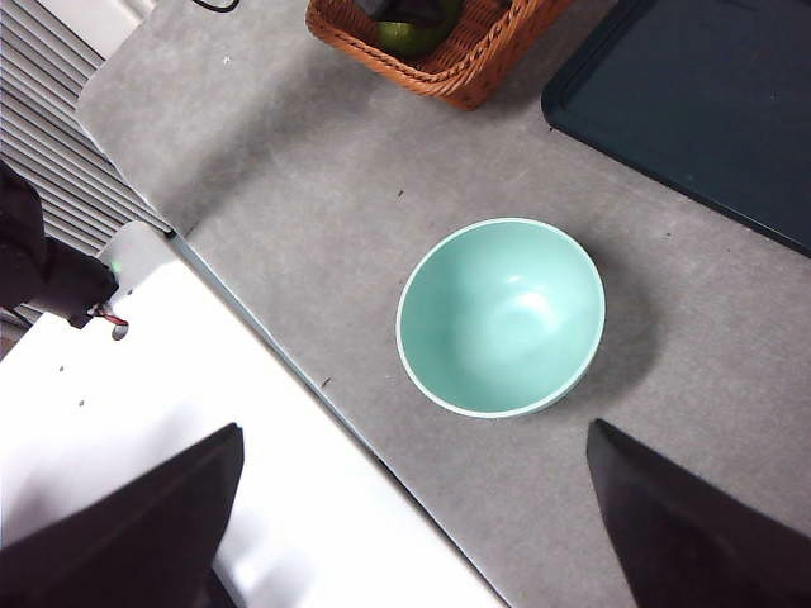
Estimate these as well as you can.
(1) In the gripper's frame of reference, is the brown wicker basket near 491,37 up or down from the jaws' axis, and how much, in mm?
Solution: Go 99 mm up.
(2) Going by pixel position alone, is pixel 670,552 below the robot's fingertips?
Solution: Yes.
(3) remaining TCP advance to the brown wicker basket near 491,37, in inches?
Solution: Roughly 13 in.
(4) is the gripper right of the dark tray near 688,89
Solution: No.
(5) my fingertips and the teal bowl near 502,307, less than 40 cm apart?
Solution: Yes.
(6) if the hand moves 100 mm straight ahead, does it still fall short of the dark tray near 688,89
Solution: Yes.
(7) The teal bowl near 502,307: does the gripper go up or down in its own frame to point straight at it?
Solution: You'd move down.
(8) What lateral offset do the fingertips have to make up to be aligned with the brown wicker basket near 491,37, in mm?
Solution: It comes to 51 mm to the right.
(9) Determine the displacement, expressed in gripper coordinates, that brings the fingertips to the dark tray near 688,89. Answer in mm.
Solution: Move 181 mm to the right, 66 mm up and 303 mm forward.
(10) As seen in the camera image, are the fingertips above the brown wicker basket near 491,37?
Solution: No.
